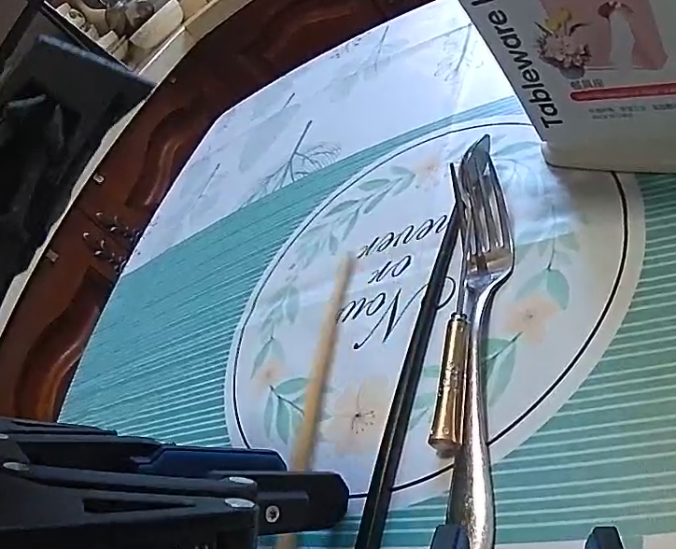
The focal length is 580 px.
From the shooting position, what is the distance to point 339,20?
2.853 ft

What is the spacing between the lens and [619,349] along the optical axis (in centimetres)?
15.3

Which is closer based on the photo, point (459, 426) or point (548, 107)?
point (459, 426)

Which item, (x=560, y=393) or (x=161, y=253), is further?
(x=161, y=253)

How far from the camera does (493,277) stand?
20.2cm

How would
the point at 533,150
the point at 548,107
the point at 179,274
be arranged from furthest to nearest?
the point at 179,274 > the point at 533,150 > the point at 548,107

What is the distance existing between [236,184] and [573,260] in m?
0.313

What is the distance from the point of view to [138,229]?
74.6 cm

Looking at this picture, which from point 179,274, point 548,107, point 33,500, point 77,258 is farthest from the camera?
point 77,258

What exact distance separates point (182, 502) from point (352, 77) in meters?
0.401

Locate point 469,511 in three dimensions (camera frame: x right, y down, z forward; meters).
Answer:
(0.035, 0.065, 0.147)

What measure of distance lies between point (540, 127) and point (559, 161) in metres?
0.021

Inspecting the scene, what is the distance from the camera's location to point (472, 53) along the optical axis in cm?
35.4

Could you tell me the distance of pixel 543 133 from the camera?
0.207 meters

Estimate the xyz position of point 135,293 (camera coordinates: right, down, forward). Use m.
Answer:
(-0.166, 0.008, 0.454)

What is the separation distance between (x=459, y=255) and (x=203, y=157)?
0.417 meters

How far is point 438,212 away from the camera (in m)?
0.252

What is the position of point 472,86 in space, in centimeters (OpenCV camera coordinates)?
(7.0, -11.1, 31.8)

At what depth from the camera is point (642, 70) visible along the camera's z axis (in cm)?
15.9

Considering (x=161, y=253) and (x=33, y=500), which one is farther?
(x=161, y=253)

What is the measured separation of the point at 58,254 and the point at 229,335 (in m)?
0.432

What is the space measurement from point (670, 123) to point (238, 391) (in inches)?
8.28

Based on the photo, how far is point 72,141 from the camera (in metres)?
0.101
